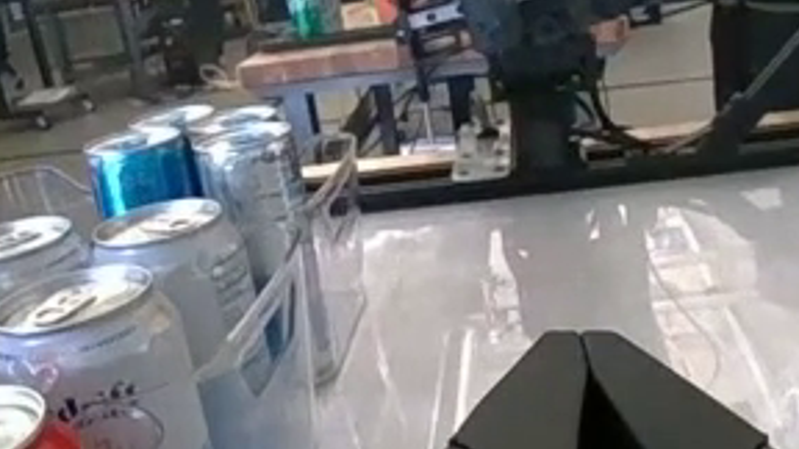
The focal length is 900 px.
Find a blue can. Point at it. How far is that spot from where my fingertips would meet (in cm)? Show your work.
Where the fingertips would meet: pixel (592, 377), depth ~ 11.0 cm
Blue can: pixel (142, 173), depth ~ 46.9 cm
Ahead = object depth - fingertip depth = 46.9 - 11.0 = 35.9 cm
Right of the fingertips ~ -20.2 cm
Down from the fingertips ~ -4.4 cm
Total distance = sqrt(ahead**2 + right**2 + down**2) = sqrt(35.9**2 + (-20.2)**2 + (-4.4)**2) = 41.4 cm
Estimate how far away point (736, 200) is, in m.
0.673
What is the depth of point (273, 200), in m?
0.461
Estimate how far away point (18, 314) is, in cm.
30.7
